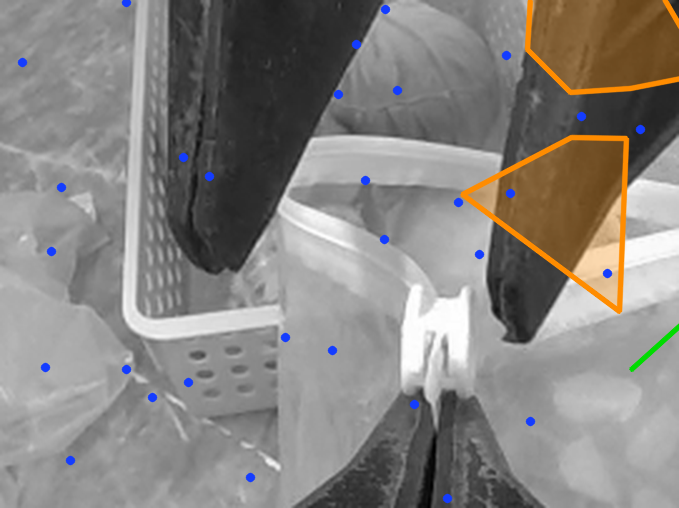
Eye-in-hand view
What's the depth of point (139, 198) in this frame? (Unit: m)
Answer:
0.452 m.
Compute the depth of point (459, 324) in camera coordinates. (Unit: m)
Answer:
0.135 m.
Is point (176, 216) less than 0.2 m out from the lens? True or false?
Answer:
True.
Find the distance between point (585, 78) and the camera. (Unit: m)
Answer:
0.113 m.
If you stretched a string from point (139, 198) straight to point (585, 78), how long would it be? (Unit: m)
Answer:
0.358 m.
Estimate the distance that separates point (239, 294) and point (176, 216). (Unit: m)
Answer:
0.301 m.
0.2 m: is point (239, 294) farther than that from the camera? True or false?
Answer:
True.
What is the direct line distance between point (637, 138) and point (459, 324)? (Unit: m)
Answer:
0.037 m.
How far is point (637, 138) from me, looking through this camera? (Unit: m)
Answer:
0.137 m.
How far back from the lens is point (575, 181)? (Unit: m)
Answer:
0.118 m.
